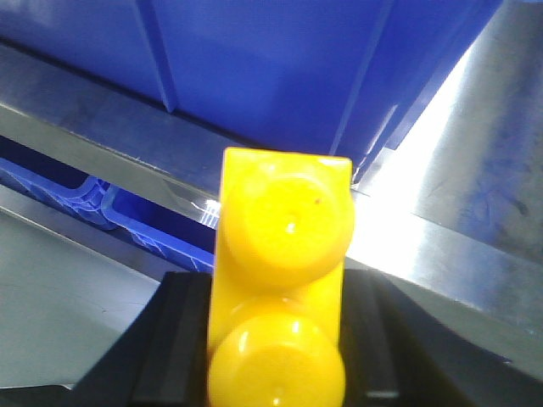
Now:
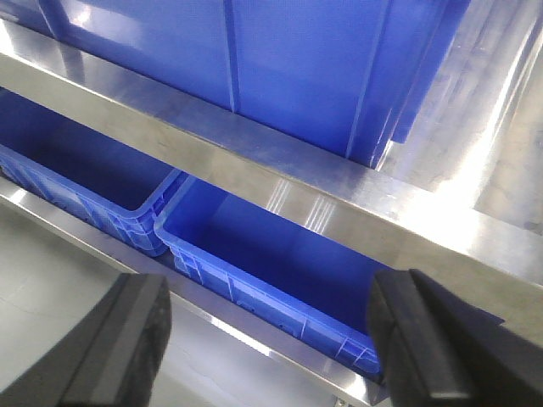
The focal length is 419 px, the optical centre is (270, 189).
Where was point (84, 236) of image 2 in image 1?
[27, 209]
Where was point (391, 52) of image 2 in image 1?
[389, 58]
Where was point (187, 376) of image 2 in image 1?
hidden
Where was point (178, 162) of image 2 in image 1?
[104, 176]
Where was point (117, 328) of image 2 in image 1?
on the gripper
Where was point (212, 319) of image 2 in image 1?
hidden
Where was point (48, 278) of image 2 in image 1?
[1, 244]
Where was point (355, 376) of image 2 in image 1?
hidden
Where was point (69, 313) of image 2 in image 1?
[29, 279]
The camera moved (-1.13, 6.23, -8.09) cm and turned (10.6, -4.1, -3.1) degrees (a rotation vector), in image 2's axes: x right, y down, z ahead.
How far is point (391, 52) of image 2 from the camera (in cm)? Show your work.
Same point in image 1: (389, 58)
Lens distortion: small
Without the rotation = (389, 58) rotated by (-10.6, 4.1, 3.1) degrees = (422, 145)
Parallax in y = 145 − 52 = 93 px
Pixels from centre = 145 − 189 = -44 px
Depth = (focal length × move down − pixels from centre × move ahead) ÷ parallax = (419 × 6.23 − (-44) × (-8.09)) ÷ 93 = (2610.37 − 355.96) ÷ 93 = 2254.41 ÷ 93 = 24.2 cm
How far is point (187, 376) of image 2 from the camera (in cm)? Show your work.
Same point in image 1: hidden, so can't triangulate
Estimated depth ≈ 103.7 cm
